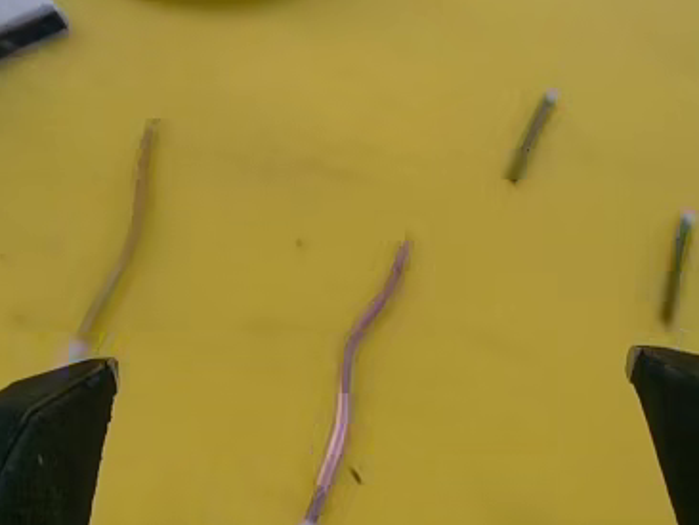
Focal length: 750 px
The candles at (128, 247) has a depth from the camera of 8.4 in.
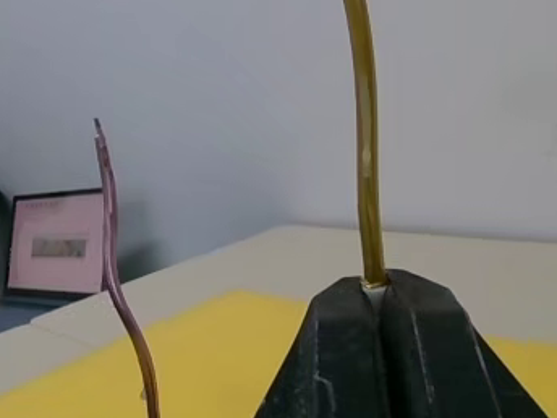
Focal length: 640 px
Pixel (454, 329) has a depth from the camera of 2.9 in.
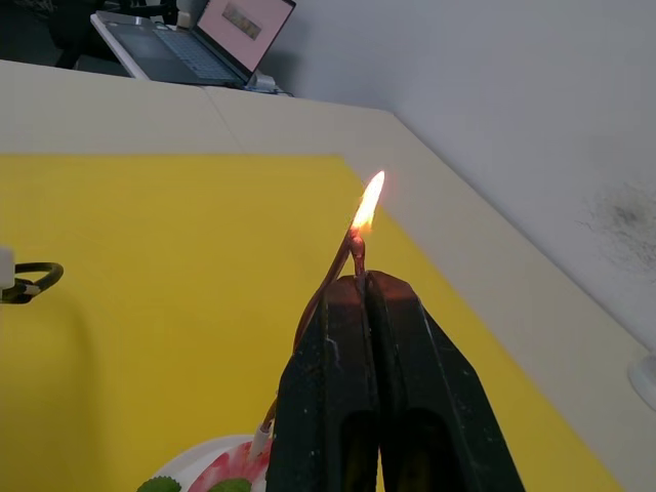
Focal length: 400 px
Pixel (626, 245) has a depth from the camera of 20.8 in.
